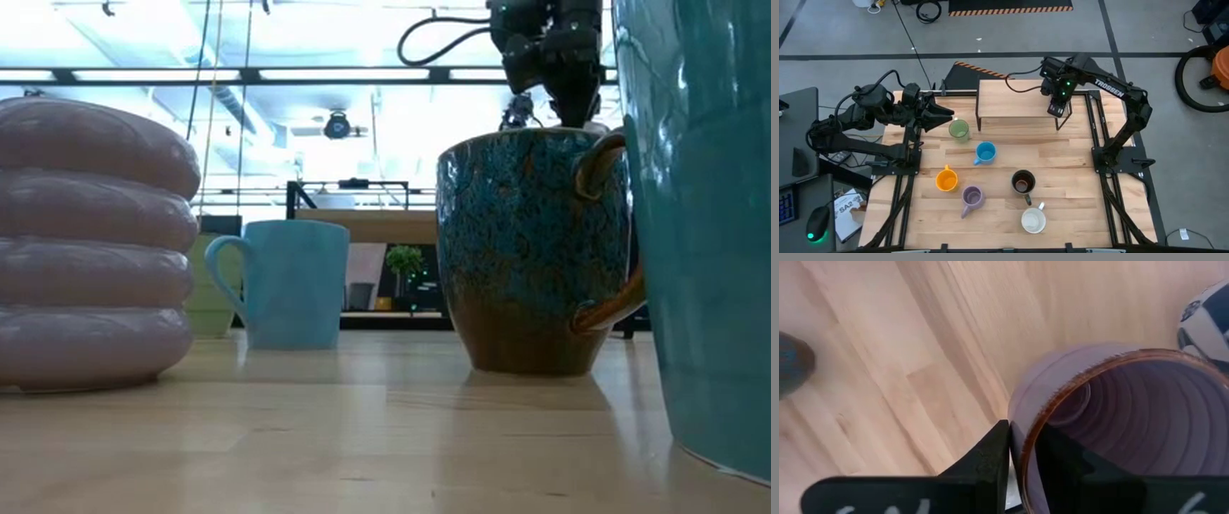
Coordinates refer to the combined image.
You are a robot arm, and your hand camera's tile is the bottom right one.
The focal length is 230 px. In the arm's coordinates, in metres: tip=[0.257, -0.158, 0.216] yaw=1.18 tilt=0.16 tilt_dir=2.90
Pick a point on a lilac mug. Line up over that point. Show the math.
Lilac mug: at (1116, 430)
Spot straight below the gripper: (1024, 427)
Error right in the image: about 0.061 m
Error up in the image: about -0.014 m
Image right, in the arm's axes = (cos(yaw), sin(yaw)) = (cos(1.18), sin(1.18)) = (0.381, 0.925)
Image up, in the arm's axes = (-sin(yaw), cos(yaw)) = (-0.925, 0.381)
Move = error right * image right + error up * image up = 0.061 * (0.381, 0.925) + (-0.014) * (-0.925, 0.381) = (0.036, 0.051) m
New position = tip + move = (0.257, -0.158) + (0.036, 0.051) = (0.293, -0.107) m
Distance to move = sqrt(0.036^2 + 0.051^2) = 0.062 m
Lined up to begin with (within 0.02 m)? 0.062 >= 0.02, so no
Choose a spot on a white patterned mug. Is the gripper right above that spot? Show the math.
White patterned mug: at (1208, 313)
Spot straight below the gripper: (1024, 427)
Error right in the image: about 0.114 m
Error up in the image: about 0.058 m
Image right, in the arm's axes = (cos(yaw), sin(yaw)) = (cos(1.18), sin(1.18)) = (0.381, 0.925)
Image up, in the arm's axes = (-sin(yaw), cos(yaw)) = (-0.925, 0.381)
Move = error right * image right + error up * image up = 0.114 * (0.381, 0.925) + 0.058 * (-0.925, 0.381) = (-0.010, 0.128) m
New position = tip + move = (0.257, -0.158) + (-0.010, 0.128) = (0.247, -0.030) m
Distance to move = sqrt((-0.010)^2 + 0.128^2) = 0.128 m
Lined up (within 0.02 m)? 0.128 >= 0.02, so no
